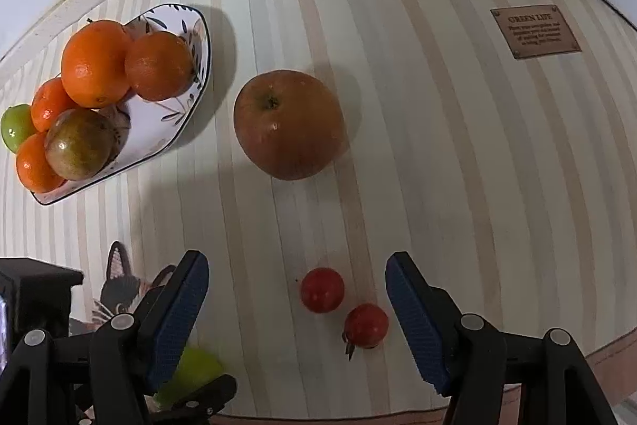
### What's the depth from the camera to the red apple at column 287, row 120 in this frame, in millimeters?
166 mm.

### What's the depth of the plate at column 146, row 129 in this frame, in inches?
10 in.

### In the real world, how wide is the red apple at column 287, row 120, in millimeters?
60 mm.

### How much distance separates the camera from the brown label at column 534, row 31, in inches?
7 in.

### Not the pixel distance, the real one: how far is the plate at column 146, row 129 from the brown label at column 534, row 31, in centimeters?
33 cm.

